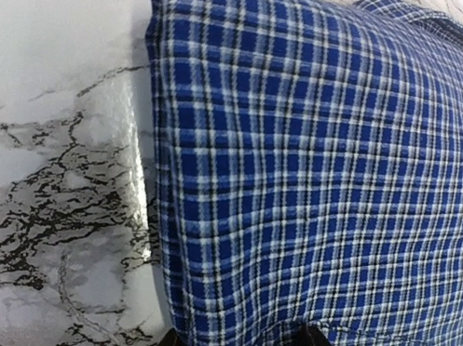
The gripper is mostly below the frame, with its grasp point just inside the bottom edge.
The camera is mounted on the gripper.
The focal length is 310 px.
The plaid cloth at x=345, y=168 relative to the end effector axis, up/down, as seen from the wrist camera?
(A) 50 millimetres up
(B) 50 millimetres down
(A) 50 millimetres up

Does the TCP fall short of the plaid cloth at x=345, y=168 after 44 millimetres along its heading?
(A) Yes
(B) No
(B) No

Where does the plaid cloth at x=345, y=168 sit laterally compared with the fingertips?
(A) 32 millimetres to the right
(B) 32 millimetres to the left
(A) 32 millimetres to the right

